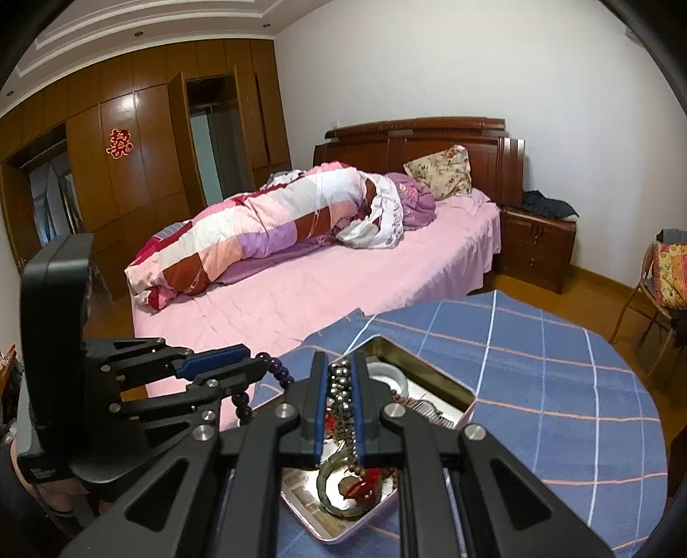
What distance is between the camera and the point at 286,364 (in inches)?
13.80

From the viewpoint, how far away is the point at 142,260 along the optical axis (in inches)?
34.34

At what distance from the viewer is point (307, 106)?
2.44 metres

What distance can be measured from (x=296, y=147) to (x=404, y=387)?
128.18 inches

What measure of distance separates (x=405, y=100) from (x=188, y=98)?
8.389 feet

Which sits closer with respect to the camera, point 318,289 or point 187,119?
point 318,289

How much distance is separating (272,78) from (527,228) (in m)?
3.20

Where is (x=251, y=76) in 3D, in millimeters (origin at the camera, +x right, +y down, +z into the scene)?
(-968, -2518, 2164)

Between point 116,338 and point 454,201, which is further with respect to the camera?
point 454,201

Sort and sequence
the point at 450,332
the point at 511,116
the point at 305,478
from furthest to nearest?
the point at 511,116 → the point at 450,332 → the point at 305,478

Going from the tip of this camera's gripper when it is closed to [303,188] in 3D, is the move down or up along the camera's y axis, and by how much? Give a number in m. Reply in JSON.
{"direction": "up", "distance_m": 0.444}

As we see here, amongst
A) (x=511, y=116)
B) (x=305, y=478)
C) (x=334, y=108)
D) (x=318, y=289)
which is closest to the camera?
(x=305, y=478)

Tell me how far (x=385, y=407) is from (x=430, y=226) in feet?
4.15

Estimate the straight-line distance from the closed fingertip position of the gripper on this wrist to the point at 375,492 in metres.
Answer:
0.14

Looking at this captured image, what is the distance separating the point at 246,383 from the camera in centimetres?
16.0

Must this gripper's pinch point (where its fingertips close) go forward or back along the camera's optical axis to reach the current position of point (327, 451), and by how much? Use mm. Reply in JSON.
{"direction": "forward", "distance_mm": 101}

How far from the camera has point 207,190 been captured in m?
3.08

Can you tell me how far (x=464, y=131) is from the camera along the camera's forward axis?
145.0 centimetres

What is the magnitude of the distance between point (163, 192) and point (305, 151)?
1680mm

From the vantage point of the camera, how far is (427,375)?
0.894 ft

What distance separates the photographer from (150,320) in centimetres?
78.5

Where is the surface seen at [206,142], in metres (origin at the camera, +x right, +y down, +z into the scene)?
(-1.733, -2.040, 2.830)

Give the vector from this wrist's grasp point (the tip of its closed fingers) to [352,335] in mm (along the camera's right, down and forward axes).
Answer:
(24, 24, 250)

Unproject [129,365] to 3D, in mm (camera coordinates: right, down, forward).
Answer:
(-132, 47, 127)

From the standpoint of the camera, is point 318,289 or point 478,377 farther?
point 318,289

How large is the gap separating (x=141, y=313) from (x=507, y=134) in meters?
2.39

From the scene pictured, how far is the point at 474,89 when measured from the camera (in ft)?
4.22
